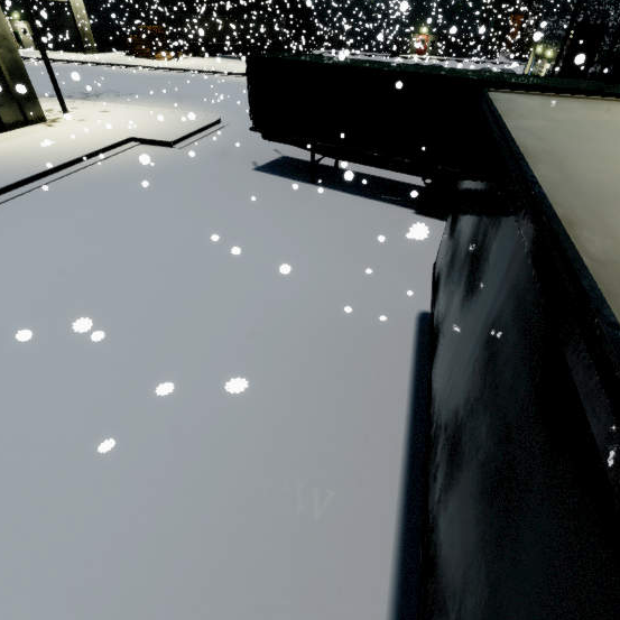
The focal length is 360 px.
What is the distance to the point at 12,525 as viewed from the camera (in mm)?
4343

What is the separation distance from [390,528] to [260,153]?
1492cm

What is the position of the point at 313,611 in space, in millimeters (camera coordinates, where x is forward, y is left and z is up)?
(3744, -36, -3134)

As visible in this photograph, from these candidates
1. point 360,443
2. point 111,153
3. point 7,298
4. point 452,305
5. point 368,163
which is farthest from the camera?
point 111,153

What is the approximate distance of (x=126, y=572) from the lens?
399 centimetres

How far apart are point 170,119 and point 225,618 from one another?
20.7 m

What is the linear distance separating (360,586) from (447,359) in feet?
8.72

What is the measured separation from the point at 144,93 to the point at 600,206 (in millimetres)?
30153

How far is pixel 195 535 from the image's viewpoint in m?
4.28

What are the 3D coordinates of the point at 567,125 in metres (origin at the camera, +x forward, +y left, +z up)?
(3.47, -2.54, 1.82)

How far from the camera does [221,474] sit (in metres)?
4.83

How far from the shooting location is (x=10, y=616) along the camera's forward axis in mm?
3709

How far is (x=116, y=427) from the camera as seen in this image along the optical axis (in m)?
5.35

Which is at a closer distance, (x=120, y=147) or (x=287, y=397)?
(x=287, y=397)

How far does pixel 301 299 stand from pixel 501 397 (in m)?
5.93

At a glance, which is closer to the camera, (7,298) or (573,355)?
(573,355)

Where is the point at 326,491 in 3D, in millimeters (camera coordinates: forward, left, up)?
(4668, -219, -2358)

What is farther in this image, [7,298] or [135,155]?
[135,155]

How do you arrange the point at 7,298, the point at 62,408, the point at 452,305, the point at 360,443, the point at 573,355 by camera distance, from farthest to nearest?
the point at 7,298, the point at 62,408, the point at 360,443, the point at 452,305, the point at 573,355

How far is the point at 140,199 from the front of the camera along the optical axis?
11.6 metres

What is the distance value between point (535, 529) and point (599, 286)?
98cm

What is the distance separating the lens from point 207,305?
754 cm

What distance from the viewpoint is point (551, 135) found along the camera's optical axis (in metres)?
3.16
